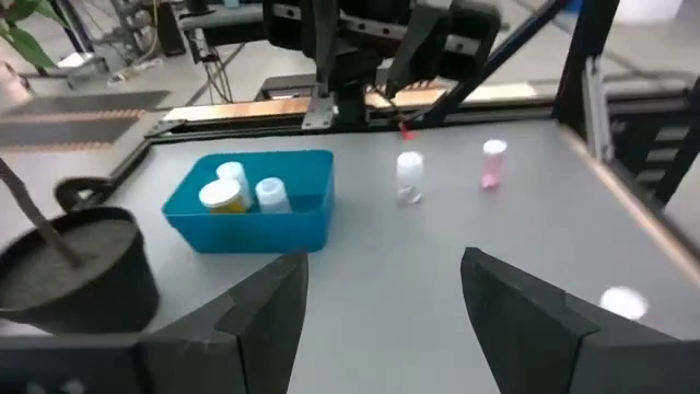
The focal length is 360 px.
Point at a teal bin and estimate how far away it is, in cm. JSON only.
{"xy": [254, 231], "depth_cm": 38.9}
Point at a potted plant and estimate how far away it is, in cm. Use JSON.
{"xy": [77, 277], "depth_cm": 29.6}
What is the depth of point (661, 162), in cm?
61.3
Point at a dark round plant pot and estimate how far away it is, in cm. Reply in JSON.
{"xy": [111, 302], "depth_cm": 30.1}
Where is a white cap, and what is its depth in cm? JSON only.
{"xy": [220, 193], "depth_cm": 40.2}
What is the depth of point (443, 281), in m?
0.363
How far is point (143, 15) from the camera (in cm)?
386.5
